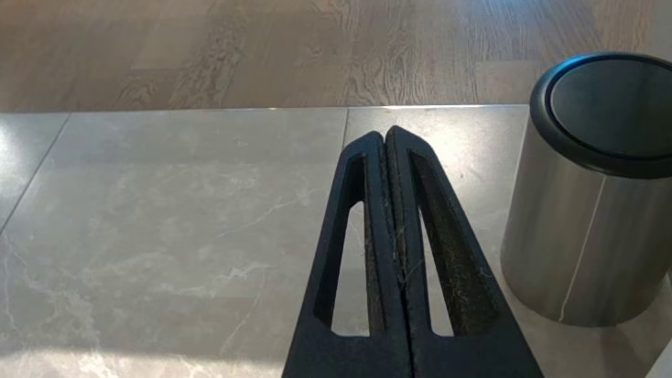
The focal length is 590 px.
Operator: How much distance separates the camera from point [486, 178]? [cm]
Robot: 98.7 cm
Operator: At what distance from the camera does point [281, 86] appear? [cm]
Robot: 120.7 cm
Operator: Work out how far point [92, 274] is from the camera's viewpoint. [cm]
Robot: 95.3 cm
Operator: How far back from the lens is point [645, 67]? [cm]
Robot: 68.1 cm
